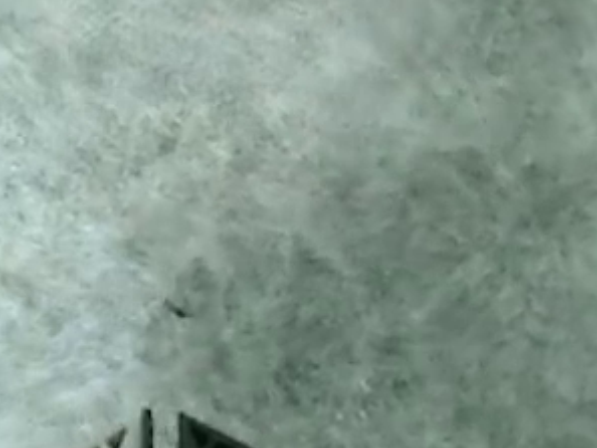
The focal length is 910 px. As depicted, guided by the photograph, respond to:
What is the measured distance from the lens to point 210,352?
126 mm

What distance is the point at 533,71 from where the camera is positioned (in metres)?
0.123

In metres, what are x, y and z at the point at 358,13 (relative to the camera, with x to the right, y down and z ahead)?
(0.008, -0.029, 0.128)

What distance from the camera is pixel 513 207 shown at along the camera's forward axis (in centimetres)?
12.4

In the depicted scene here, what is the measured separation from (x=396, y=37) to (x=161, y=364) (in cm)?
5.5

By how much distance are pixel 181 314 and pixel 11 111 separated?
3.9 cm

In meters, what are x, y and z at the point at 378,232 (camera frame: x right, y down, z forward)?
(0.011, 0.001, 0.126)

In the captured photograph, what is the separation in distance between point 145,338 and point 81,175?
25 millimetres

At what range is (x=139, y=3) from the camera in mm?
131

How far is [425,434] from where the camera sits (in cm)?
12.3

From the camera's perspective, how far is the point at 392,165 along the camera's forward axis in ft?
0.414

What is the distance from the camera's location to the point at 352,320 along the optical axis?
12.5cm

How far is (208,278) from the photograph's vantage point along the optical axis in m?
0.127

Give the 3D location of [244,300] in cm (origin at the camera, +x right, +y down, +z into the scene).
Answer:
(-0.8, 1.1, 12.6)

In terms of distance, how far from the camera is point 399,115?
0.415 ft

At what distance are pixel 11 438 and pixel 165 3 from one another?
0.066 meters

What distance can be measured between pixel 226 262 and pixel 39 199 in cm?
2.9
